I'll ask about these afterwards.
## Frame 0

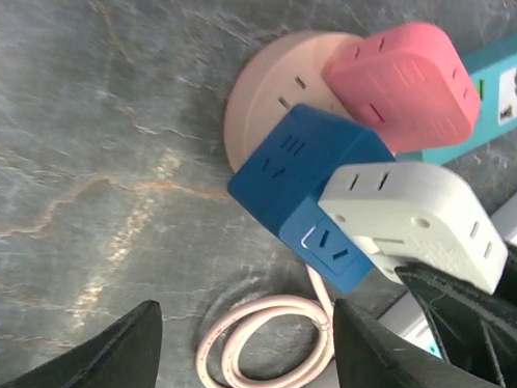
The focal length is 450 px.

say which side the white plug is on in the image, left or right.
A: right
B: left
A
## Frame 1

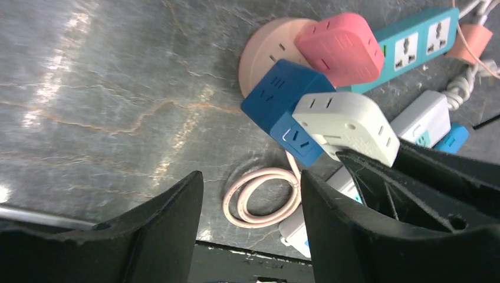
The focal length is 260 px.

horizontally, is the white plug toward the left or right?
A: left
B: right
B
